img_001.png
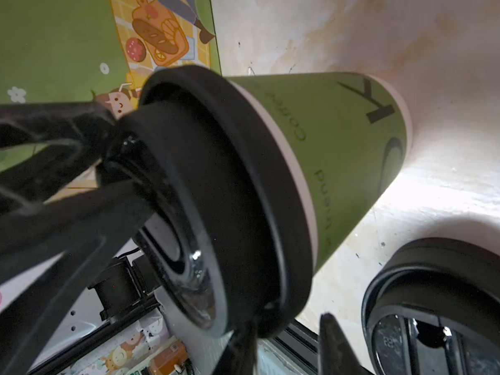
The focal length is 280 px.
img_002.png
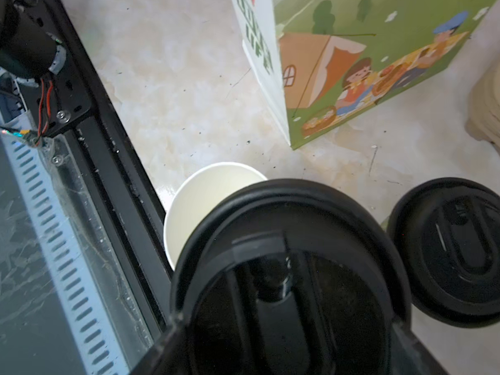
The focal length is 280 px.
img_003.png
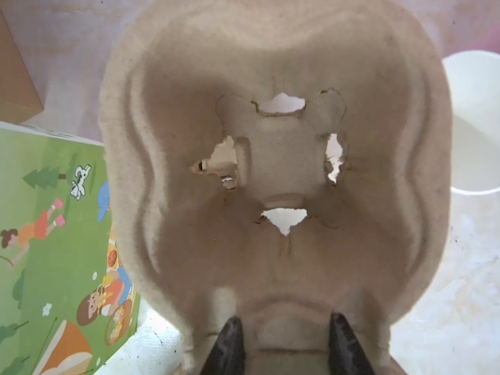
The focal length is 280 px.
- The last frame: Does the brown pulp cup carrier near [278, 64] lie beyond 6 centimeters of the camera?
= Yes.
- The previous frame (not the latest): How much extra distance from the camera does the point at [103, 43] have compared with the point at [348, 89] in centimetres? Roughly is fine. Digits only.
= 16
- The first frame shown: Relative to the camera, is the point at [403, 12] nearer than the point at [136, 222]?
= No.
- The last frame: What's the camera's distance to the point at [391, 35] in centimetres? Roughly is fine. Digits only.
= 7
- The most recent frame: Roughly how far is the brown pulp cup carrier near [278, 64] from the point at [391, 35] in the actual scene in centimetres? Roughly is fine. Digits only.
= 4
